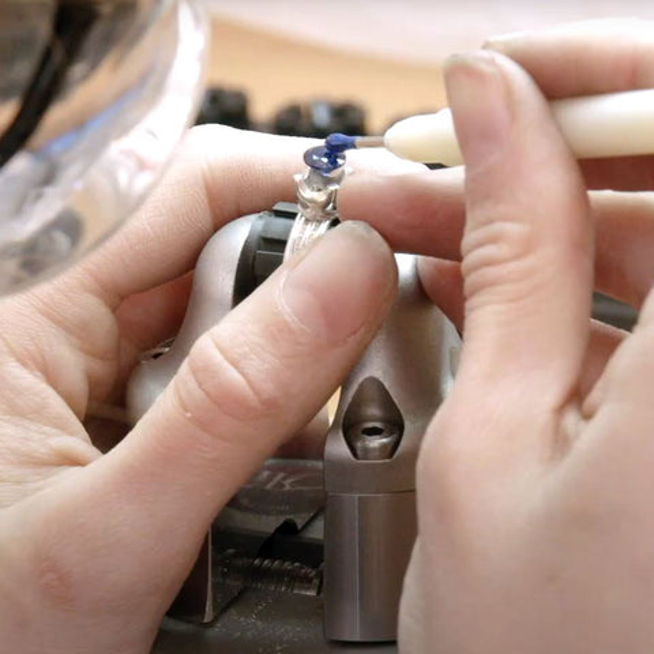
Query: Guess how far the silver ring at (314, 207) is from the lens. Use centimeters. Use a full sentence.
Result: The distance from the camera to the silver ring at (314, 207) is 30.6cm.
